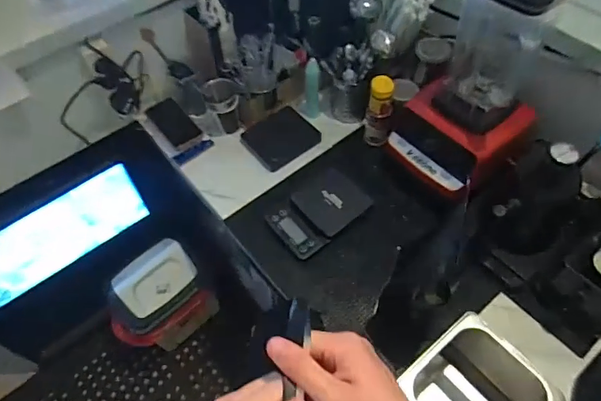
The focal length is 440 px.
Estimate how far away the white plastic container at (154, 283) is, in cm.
129.8
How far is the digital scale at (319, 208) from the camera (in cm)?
89.5
